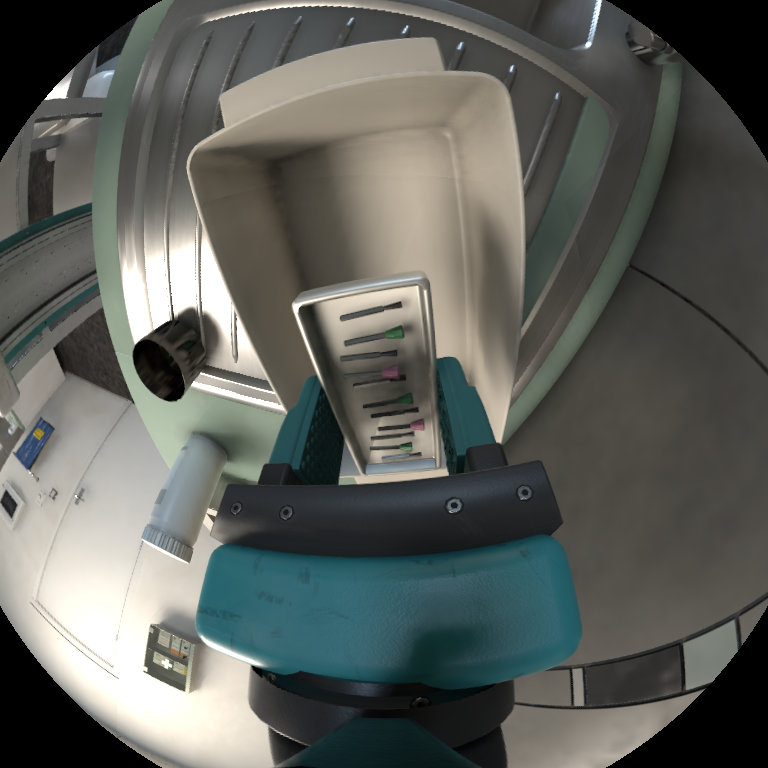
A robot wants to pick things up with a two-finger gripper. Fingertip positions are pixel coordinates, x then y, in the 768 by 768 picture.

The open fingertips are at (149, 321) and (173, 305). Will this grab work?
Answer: No

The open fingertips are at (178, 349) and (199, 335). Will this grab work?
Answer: Yes

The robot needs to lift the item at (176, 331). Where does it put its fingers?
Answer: [[162, 315], [207, 377]]

